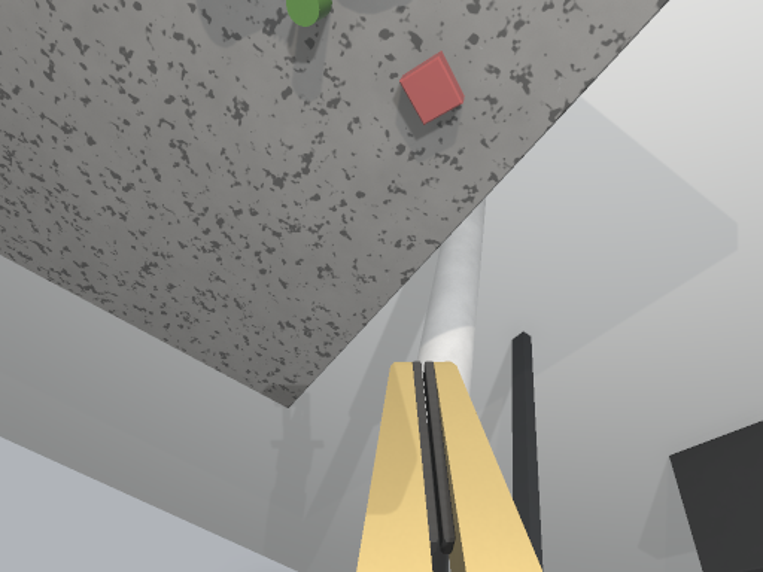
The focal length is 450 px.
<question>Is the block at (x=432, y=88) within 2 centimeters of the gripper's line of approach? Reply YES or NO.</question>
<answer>NO</answer>
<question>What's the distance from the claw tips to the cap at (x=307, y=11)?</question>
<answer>30.5 centimeters in a straight line.</answer>
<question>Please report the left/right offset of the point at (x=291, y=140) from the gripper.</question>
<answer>My estimate is 8.9 centimeters left.</answer>
